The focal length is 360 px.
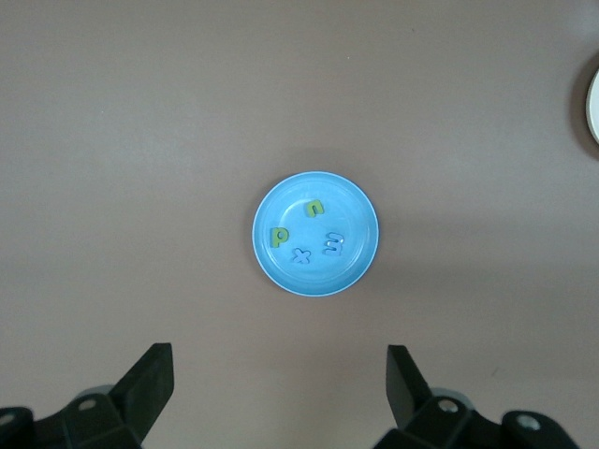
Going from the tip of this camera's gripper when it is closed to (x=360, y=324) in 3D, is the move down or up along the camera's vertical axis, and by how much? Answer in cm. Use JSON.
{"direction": "down", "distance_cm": 10.2}

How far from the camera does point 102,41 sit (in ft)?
1.78

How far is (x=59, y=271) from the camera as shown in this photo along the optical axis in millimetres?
582

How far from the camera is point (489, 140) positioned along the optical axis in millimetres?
595

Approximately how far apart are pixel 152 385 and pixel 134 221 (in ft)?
1.65

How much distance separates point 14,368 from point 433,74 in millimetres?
838

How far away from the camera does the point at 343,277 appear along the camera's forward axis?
1.945 feet

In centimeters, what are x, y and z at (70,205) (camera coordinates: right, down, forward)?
(-36.7, -3.7, 57.0)

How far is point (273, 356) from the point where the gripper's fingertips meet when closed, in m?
0.49

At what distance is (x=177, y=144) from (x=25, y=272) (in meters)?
0.32

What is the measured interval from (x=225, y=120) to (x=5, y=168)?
13.70 inches

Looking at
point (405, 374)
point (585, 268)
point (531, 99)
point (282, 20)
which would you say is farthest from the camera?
point (585, 268)

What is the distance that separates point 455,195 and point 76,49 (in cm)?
63.6

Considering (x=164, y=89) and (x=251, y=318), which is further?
(x=251, y=318)

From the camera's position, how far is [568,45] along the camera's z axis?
583mm

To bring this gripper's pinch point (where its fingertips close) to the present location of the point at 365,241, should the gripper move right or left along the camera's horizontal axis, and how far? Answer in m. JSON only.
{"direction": "right", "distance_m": 0.112}

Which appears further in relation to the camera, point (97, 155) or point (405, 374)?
point (97, 155)

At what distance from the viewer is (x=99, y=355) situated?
0.60m

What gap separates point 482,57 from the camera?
0.58 meters

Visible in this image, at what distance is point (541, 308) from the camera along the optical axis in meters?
0.64

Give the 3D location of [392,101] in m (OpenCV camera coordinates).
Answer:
(0.144, -0.203, 0.578)

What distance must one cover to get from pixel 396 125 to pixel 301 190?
0.18 meters

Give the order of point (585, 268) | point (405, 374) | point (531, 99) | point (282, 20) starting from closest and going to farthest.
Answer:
1. point (405, 374)
2. point (282, 20)
3. point (531, 99)
4. point (585, 268)

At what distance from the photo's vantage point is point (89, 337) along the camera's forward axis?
0.60m

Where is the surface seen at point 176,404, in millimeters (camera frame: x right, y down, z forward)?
(-218, 305, 623)

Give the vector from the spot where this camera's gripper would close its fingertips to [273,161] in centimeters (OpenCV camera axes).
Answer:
(-3.5, -16.9, 41.5)
